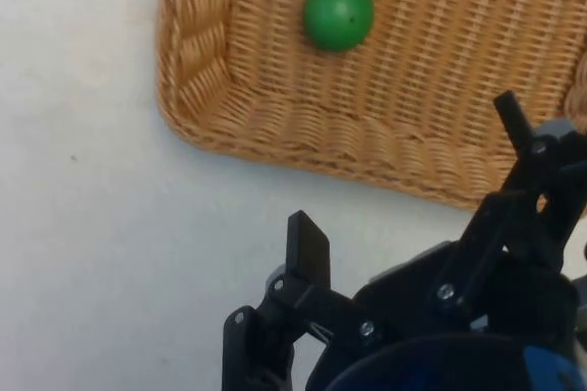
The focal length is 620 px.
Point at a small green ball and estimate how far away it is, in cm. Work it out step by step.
Location: (338, 23)
Opposite edges: (303, 24), (371, 24)
Span in pixels = 371 − 303 = 68 px
Actual span ≈ 4.1 cm
Distance from the camera = focal length × actual span ÷ span in pixels = 620 × 4.1 ÷ 68 = 37.4 cm
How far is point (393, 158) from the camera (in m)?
0.406
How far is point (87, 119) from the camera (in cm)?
44.7
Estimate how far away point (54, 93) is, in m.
0.440
